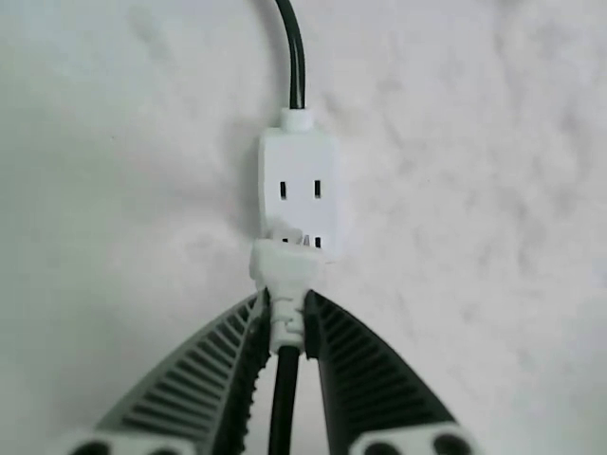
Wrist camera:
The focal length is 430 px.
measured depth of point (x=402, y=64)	14.9 centimetres.
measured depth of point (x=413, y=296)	19.1 centimetres.
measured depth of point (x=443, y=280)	18.7 centimetres.
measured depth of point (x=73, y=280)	18.6 centimetres.
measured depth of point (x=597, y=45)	14.7 centimetres.
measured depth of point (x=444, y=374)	21.1 centimetres.
